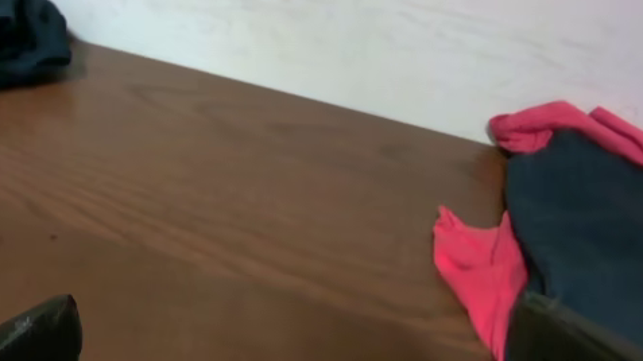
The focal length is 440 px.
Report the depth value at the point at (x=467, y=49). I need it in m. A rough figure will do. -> 0.55 metres.
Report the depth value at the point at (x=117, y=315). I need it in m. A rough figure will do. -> 0.29 metres.
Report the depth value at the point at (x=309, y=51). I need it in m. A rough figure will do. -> 0.58 metres.
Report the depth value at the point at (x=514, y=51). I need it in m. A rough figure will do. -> 0.54 metres.
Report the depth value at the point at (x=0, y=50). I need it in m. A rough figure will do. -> 0.48 metres.
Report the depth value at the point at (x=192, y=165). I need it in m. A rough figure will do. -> 0.44 metres.
